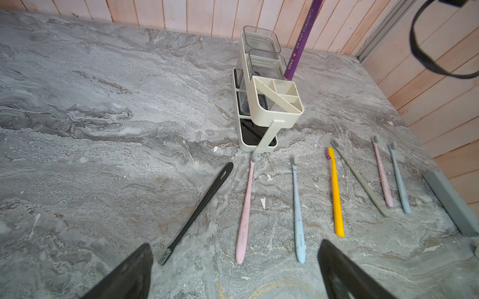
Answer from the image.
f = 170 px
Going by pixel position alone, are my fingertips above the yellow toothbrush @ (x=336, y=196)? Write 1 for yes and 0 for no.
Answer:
0.
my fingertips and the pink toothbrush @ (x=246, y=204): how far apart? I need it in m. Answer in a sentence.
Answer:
From the end effector fingertips to the pink toothbrush @ (x=246, y=204) it is 0.196 meters.
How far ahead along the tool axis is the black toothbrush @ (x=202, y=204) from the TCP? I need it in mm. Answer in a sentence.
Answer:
The axial distance from the jaws to the black toothbrush @ (x=202, y=204) is 146 millimeters.
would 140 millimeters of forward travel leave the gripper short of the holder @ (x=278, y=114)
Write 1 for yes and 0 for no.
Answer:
1
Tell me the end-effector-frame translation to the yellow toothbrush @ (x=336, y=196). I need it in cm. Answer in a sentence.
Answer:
Using the gripper's own axes, the move from the fingertips to the yellow toothbrush @ (x=336, y=196) is 19.9 centimeters to the right, 13.2 centimeters down and 19.4 centimeters forward.
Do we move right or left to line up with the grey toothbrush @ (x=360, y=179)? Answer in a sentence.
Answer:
Relative to the gripper, the grey toothbrush @ (x=360, y=179) is on the right.
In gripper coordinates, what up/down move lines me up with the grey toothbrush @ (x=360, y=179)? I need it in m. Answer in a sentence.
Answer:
In gripper coordinates, the vertical correction needed to align with the grey toothbrush @ (x=360, y=179) is 0.129 meters down.
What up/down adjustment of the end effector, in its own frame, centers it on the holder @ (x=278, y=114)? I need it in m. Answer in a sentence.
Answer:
For the arm to point straight at the holder @ (x=278, y=114), its up/down shift in the end effector's frame is 0.021 meters up.
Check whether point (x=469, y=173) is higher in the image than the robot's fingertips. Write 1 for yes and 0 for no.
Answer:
1.
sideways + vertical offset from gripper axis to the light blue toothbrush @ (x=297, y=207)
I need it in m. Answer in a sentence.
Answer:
In the end effector's frame, pointing the fingers straight at the light blue toothbrush @ (x=297, y=207) calls for a shift of 0.113 meters to the right and 0.133 meters down.
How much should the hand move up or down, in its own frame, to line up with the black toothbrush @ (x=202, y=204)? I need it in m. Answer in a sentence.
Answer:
The TCP, moving up or down in the gripper frame to center on the black toothbrush @ (x=202, y=204), needs to go 0.104 meters down.
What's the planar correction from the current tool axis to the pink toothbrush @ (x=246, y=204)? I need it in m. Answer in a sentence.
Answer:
The sideways and vertical offset from the gripper's axis to the pink toothbrush @ (x=246, y=204) is 0.019 meters to the right and 0.115 meters down.
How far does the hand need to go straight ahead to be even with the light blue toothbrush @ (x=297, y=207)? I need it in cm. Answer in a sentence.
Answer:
The forward distance from the fingertips along the tool axis to the light blue toothbrush @ (x=297, y=207) is 16.7 centimeters.
